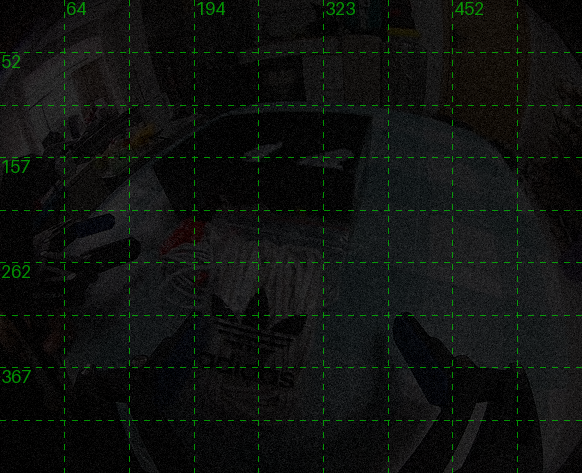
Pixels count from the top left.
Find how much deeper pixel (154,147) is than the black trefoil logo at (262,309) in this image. 63.2 centimetres
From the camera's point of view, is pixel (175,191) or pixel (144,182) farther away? Pixel (144,182)
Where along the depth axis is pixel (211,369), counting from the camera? 8.8 centimetres
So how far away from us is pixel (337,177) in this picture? 11.6 centimetres
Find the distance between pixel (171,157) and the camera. 17.4 centimetres
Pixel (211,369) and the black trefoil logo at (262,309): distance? 3.9 centimetres
